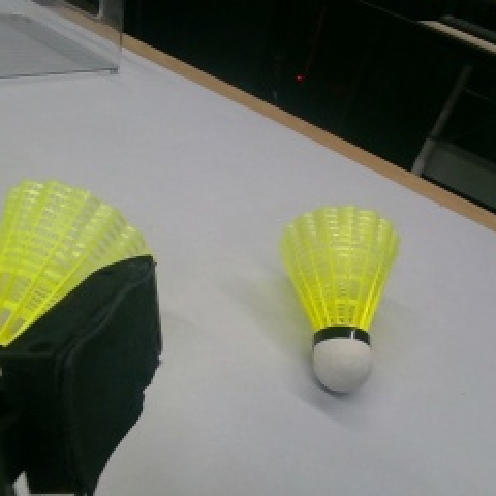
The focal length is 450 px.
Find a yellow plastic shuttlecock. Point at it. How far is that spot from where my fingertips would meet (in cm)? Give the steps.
Where the fingertips would meet: pixel (336, 274), depth ≈ 11.2 cm
Yellow plastic shuttlecock: pixel (339, 242), depth ≈ 21.2 cm
Ahead = object depth − fingertip depth = 21.2 − 11.2 = 10.0 cm
Right of the fingertips ≈ 1.0 cm
Down from the fingertips ≈ -0.9 cm
Straight-line distance = √(ahead² + right² + down²) = √(10.0² + 1.0² + (-0.9)²) = 10.1 cm
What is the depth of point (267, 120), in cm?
45.1
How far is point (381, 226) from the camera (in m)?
0.219
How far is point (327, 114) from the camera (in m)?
1.756
